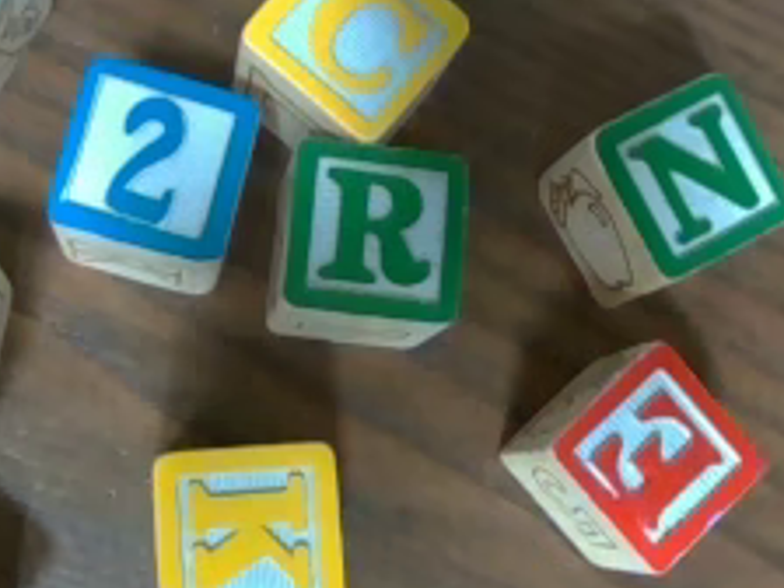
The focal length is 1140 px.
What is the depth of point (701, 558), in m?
0.23
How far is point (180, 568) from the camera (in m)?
0.18
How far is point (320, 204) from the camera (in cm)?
19.1
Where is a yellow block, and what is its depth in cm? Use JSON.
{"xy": [250, 498], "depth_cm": 18.6}
